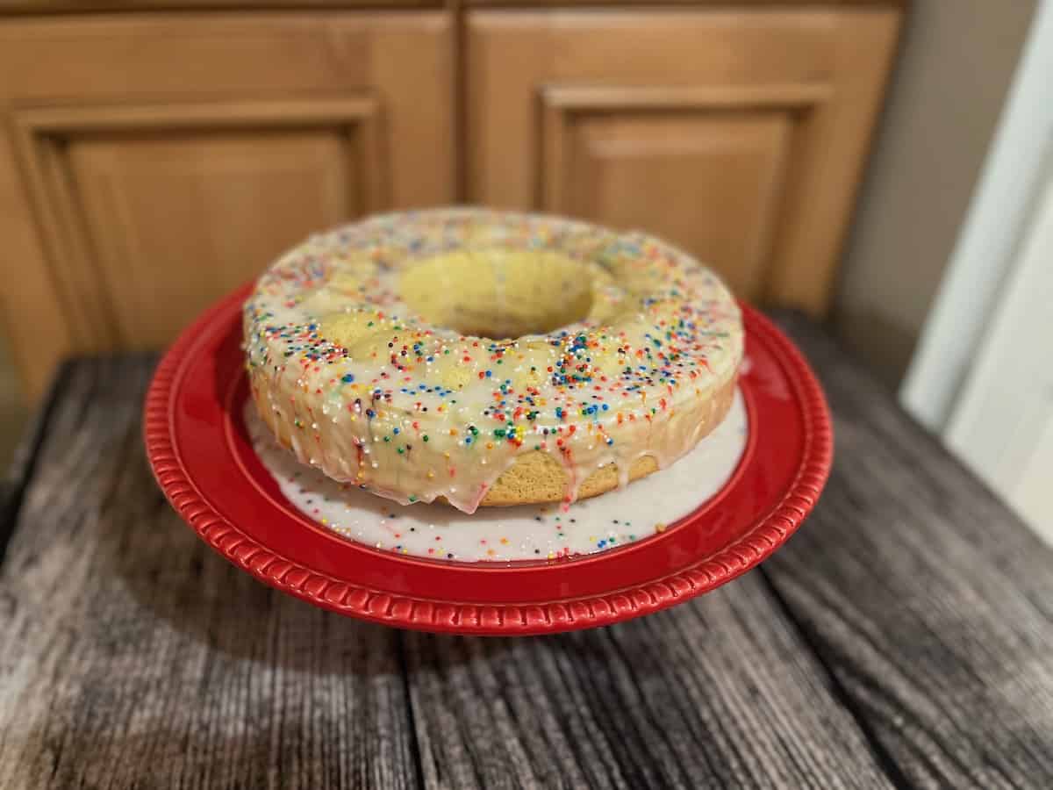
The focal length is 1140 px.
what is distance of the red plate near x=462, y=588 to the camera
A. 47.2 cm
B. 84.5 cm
A.
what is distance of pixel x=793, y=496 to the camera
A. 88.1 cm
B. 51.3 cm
B.
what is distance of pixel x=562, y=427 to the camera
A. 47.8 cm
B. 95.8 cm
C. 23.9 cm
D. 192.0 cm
A.
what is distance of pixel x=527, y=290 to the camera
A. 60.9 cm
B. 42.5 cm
A.
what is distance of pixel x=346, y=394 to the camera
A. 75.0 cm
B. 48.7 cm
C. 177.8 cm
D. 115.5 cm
B.
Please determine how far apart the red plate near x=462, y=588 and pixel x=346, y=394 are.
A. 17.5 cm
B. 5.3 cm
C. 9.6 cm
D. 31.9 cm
C.
